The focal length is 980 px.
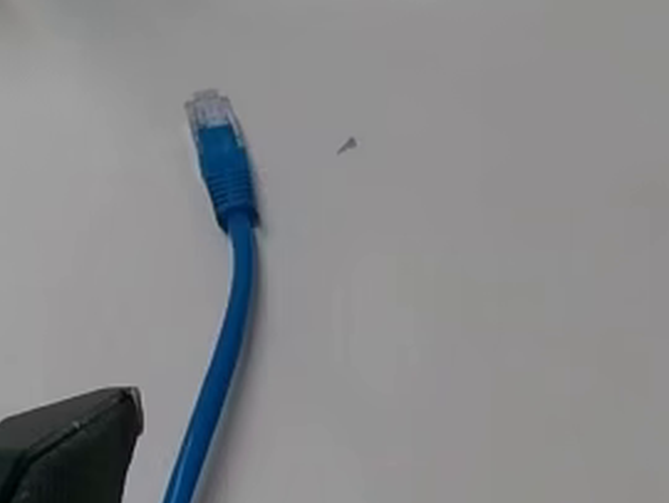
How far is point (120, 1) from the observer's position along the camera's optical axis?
27.4 centimetres

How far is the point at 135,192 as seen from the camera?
23.1 centimetres

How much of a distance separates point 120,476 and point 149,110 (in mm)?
163

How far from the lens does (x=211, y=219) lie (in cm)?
22.6

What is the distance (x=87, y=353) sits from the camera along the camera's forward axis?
0.667 ft

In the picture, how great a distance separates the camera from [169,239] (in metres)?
0.222

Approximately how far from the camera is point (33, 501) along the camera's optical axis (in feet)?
0.237

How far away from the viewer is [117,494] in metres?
0.096

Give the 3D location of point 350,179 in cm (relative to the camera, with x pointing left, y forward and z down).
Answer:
(-0.4, 23.2, -1.7)

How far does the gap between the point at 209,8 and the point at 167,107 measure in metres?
0.039

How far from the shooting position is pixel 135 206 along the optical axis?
228mm

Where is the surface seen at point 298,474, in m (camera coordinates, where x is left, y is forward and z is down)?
(0.007, 0.186, 0.043)

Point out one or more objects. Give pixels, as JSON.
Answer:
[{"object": "cable", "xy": [224, 360]}]
